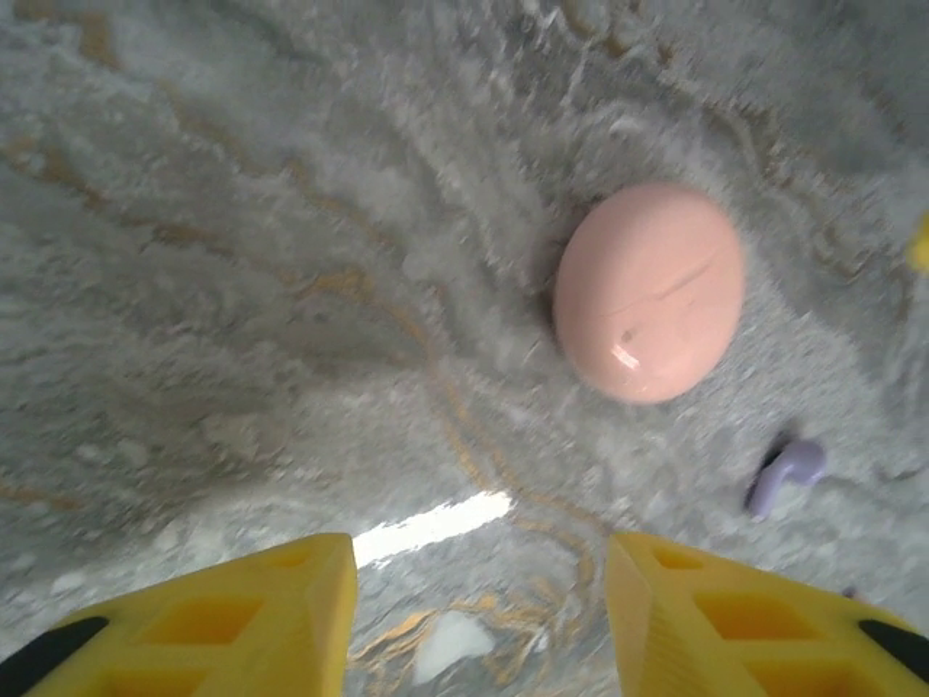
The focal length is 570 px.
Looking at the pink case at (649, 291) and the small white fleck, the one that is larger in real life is the pink case.
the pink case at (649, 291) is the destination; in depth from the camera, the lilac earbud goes closer
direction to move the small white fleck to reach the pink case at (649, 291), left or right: right
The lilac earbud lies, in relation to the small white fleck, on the right side of it in the image.
